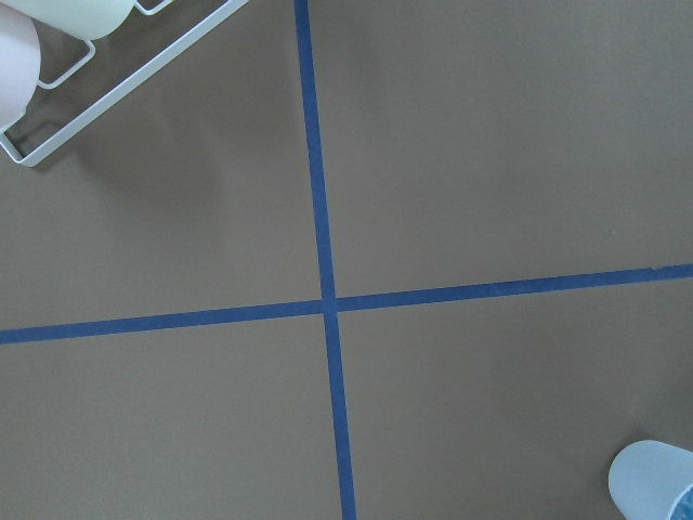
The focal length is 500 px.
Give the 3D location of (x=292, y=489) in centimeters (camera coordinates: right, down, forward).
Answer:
(-3.9, 16.2, 36.1)

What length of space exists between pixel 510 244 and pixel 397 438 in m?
0.16

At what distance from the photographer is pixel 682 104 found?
36.1 centimetres

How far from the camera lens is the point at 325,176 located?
0.36m

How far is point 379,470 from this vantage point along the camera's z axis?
0.36 metres

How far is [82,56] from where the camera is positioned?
0.36 m

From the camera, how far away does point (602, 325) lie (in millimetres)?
360

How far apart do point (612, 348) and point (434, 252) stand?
0.14 m

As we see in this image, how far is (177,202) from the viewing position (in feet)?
1.19

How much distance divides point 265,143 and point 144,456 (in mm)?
241

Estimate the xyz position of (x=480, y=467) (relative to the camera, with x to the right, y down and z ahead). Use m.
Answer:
(0.095, 0.146, 0.360)

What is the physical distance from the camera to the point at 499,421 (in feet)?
1.18

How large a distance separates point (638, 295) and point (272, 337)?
26.4 centimetres

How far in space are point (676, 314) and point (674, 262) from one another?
1.47 inches

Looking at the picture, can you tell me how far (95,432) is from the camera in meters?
0.36

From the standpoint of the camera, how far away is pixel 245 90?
14.23 inches

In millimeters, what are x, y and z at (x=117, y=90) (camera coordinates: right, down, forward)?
(-161, -121, 354)

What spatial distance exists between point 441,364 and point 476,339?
3.1cm
